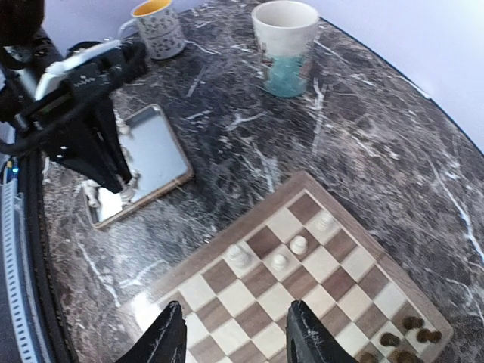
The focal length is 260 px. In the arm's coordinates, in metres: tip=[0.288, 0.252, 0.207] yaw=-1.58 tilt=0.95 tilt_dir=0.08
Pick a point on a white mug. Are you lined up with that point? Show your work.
White mug: at (283, 38)
Going straight down, the gripper lands at: (257, 311)
Offset right in the picture ≈ 0.053 m
Offset up in the picture ≈ 0.307 m
Picture right, in the arm's axes = (cos(yaw), sin(yaw)) = (cos(-1.58), sin(-1.58)) = (-0.009, -1.000)
Picture up, in the arm's axes = (-sin(yaw), cos(yaw)) = (1.000, -0.009)
Move = offset right × picture right + offset up × picture up = 0.053 × (-0.009, -1.000) + 0.307 × (1.000, -0.009) = (0.307, -0.056) m
Goal = tip + move = (0.288, 0.252) + (0.307, -0.056) = (0.595, 0.196) m
Length of the move = √(0.307² + (-0.056)²) = 0.312 m
Lined up (within 0.02 m)? 0.312 ≥ 0.02, so no
